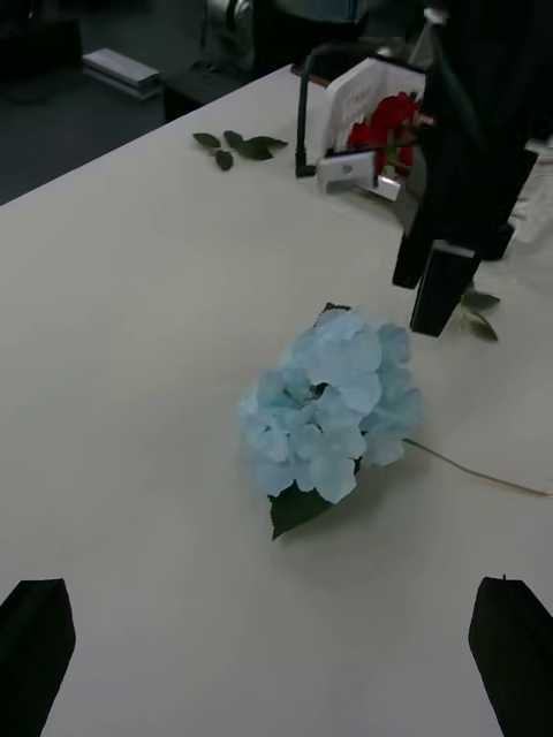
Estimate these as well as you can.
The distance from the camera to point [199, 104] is 206.1 cm.
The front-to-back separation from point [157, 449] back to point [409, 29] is 319.5 cm.
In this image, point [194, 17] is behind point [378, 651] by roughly 299.1 cm.
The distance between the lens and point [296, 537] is 35.6 cm.
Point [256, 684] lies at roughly 29.2 cm from the camera.
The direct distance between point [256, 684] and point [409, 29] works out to 453.6 cm.
